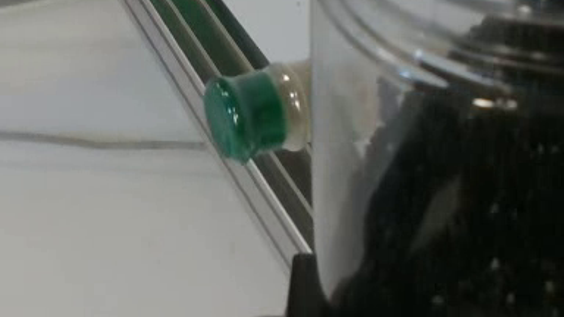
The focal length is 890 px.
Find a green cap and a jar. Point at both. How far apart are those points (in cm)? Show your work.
Green cap: pixel (244, 106), depth ≈ 35.6 cm
Jar: pixel (492, 223), depth ≈ 12.4 cm
Gap in the image plane ≈ 5.1 cm
Depth gap = 35.6 − 12.4 = 23.2 cm
Total distance = √(gap in the image plane² + depth gap²) = √(5.1² + 23.2²) = 23.8 cm
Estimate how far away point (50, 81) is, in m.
0.843
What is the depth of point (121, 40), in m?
0.893
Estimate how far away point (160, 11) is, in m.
0.819
